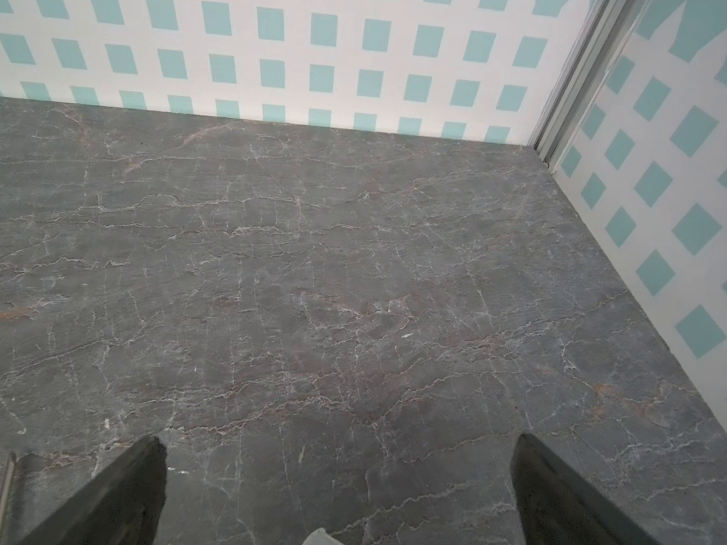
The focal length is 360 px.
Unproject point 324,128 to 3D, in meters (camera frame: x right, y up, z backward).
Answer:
(-0.049, 0.163, -0.425)

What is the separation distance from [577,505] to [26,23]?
0.60m

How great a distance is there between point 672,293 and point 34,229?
53.5cm

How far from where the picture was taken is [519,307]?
0.935ft

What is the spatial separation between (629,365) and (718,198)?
151 mm

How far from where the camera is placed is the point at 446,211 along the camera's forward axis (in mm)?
351

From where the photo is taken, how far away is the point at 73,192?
0.30 metres

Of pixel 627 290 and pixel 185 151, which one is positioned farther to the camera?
pixel 185 151

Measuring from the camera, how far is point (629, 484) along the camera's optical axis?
21.3 cm

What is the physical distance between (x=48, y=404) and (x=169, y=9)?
0.39 meters

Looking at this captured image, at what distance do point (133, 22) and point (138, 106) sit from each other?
0.09 metres

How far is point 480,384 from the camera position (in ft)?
0.78

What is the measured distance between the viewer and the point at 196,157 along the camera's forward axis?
1.157 ft

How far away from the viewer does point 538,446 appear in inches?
3.55

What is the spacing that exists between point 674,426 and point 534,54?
1.230 feet

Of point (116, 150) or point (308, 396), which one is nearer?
point (308, 396)

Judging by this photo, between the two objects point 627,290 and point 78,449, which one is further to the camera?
point 627,290

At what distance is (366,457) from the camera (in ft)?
0.65

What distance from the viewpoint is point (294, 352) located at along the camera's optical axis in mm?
231

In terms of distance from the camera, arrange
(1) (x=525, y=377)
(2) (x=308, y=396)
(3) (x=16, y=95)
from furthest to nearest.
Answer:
(3) (x=16, y=95) > (1) (x=525, y=377) > (2) (x=308, y=396)

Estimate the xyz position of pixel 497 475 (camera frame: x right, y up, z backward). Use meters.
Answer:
(0.071, -0.102, -0.204)

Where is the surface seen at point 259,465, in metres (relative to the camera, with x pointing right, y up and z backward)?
(-0.055, -0.094, -0.188)

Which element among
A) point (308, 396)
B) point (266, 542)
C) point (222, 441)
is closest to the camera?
point (266, 542)
